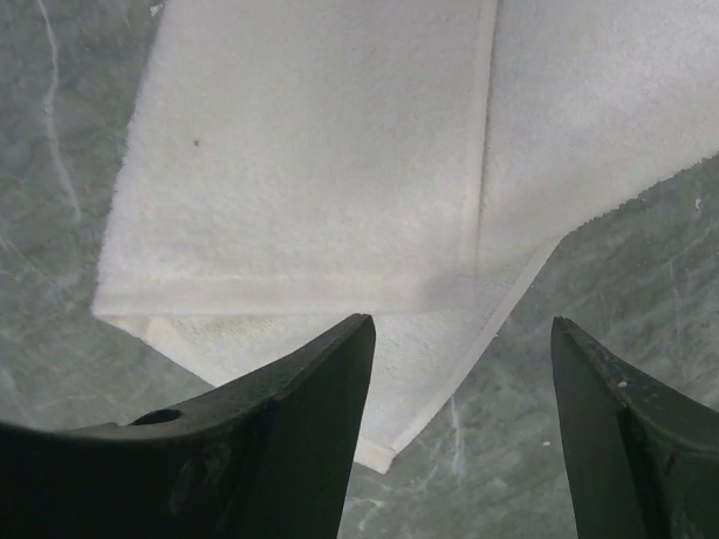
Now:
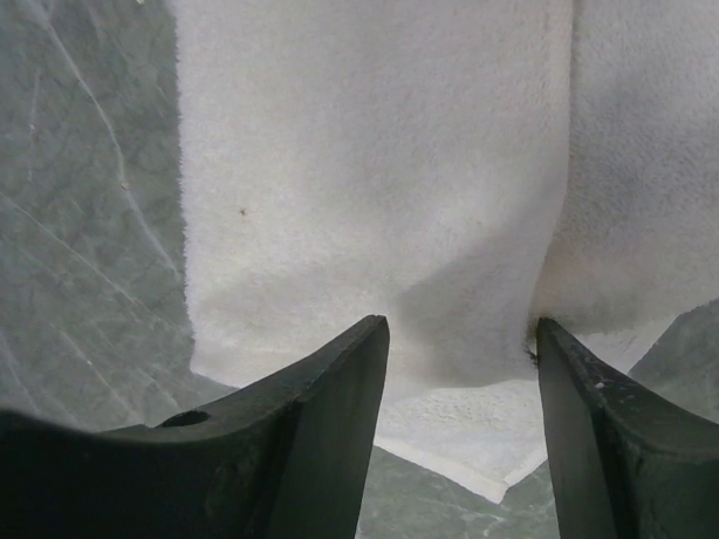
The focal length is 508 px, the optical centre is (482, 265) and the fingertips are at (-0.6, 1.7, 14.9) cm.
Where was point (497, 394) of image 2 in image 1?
[398, 338]
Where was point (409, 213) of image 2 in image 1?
[355, 155]
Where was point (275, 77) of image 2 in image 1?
[263, 21]
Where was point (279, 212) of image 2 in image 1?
[233, 146]
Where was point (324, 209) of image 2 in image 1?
[279, 146]
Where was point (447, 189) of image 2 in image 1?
[391, 134]
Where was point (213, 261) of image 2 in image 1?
[151, 192]
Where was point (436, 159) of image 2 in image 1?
[385, 107]
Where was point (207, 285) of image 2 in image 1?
[135, 219]
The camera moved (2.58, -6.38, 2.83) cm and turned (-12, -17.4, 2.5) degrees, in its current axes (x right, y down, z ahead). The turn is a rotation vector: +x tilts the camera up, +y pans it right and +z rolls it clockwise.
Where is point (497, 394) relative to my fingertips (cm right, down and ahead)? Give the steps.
Match in image 1: (398, 338)
Lens distortion: small
With the camera's turn undone = (398, 338) rotated by (12, 17.4, -2.5) degrees = (555, 230)
Shift in y = 230 - 394 = -164 px
Pixels from centre = 230 - 265 = -35 px
Depth = (focal length · move down - pixels from centre · move ahead) / shift = (508 · (-6.38) - (-35) · 2.83) / (-164) = (-3241.04 - (-99.05)) / (-164) = -3141.99 / (-164) = 19.2 cm
Right of the camera = (x - centre x) · depth / focal length = (497 - 482) · 19.2 / 508 = 0.6 cm
Down from the camera = (y - centre y) · depth / focal length = (394 - 265) · 19.2 / 508 = 4.9 cm
From the fingertips = (right, down, depth) - fingertips = (0.6, 4.9, 19.2) - (-0.6, 1.7, 14.9) = (1.2, 3.2, 4.3) cm
Would the fingertips close on that exact spot? no
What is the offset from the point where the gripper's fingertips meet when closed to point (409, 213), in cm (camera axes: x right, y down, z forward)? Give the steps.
Match in image 1: (355, 155)
Lens distortion: small
With the camera's turn undone = (355, 155) rotated by (12, 17.4, -2.5) degrees = (502, 44)
Shift in y = 44 - 213 = -169 px
Pixels from centre = 44 - 265 = -221 px
Depth = (focal length · move down - pixels from centre · move ahead) / shift = (508 · (-6.38) - (-221) · 2.83) / (-169) = (-3241.04 - (-625.43)) / (-169) = -2615.61 / (-169) = 15.5 cm
Right of the camera = (x - centre x) · depth / focal length = (409 - 482) · 15.5 / 508 = -2.2 cm
Down from the camera = (y - centre y) · depth / focal length = (213 - 265) · 15.5 / 508 = -1.6 cm
From the fingertips = (right, down, depth) - fingertips = (-2.2, -1.6, 15.5) - (-0.6, 1.7, 14.9) = (-1.6, -3.3, 0.6) cm
Would the fingertips close on that exact spot? no
